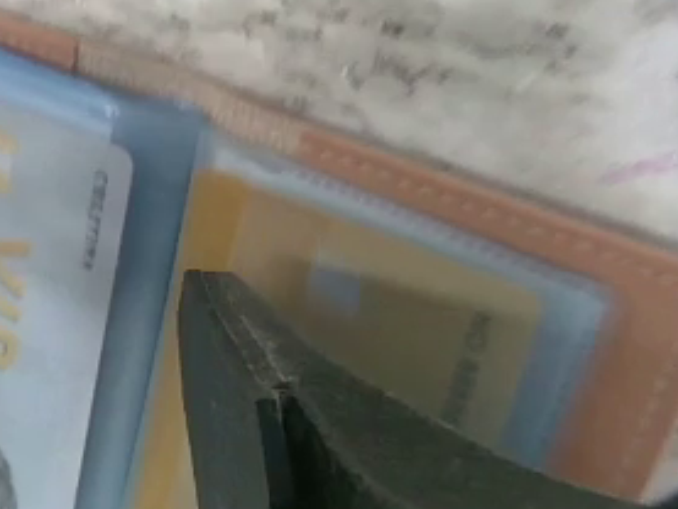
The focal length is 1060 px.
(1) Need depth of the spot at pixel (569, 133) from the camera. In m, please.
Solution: 0.155 m
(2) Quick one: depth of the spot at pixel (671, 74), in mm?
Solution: 148 mm
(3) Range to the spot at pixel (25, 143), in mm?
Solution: 169 mm
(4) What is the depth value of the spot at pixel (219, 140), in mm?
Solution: 168 mm
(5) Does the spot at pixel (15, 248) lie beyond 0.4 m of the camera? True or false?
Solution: false
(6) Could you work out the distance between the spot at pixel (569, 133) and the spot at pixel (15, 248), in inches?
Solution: 3.5 in
